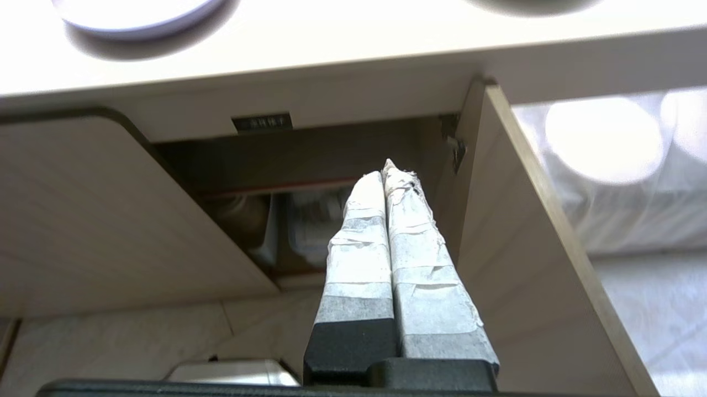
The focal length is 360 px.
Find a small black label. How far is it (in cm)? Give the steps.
Pixel: (266, 123)
Endpoints: (235, 125), (291, 121)
Size in pixels = √((291 - 235)² + (125 - 121)²) = 56 px
Real size ≈ 6.6 cm
Distance from the camera = focal length · real size / size in pixels = 360 · 6.6 / 56 = 42.4 cm
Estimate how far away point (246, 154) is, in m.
0.800
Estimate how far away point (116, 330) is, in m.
1.122
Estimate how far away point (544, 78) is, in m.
0.384
